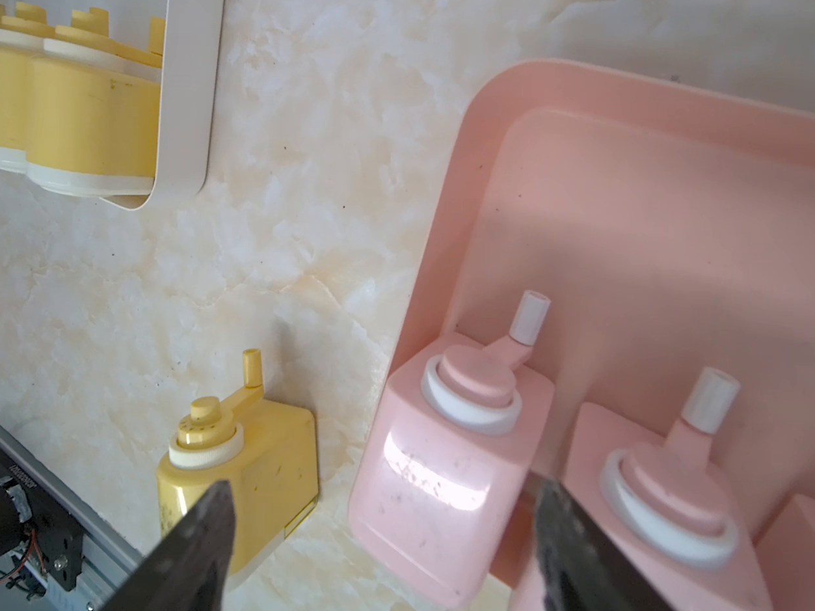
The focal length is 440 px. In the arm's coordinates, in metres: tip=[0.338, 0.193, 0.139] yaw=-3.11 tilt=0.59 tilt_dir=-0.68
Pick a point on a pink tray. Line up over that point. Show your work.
Pink tray: pixel (719, 225)
Going straight down, the gripper lands at: (458, 418)
Gap right in the image ≈ 0.078 m
Gap up in the image ≈ 0.059 m
Image right, in the arm's axes = (cos(yaw), sin(yaw)) = (cos(-3.11), sin(-3.11)) = (-1.000, -0.032)
Image up, in the arm's axes = (-sin(yaw), cos(yaw)) = (0.032, -1.000)
Move = gap right · image right + gap up · image up = 0.078 · (-1.000, -0.032) + 0.059 · (0.032, -1.000) = (-0.076, -0.061) m
Target = tip + move = (0.338, 0.193) + (-0.076, -0.061) = (0.262, 0.132) m
Length of the move = √((-0.076)² + (-0.061)²) = 0.097 m
Lined up before moving (within 0.02 m)? 0.097 ≥ 0.02, so no
